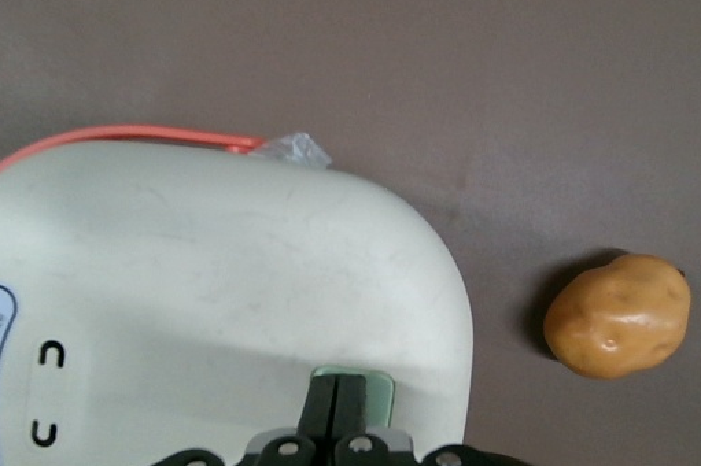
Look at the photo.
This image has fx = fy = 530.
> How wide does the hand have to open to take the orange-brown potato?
8.9 centimetres, roughly.
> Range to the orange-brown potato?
That's 30.2 centimetres.
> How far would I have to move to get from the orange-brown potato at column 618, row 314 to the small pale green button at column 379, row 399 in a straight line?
Approximately 19.5 centimetres.
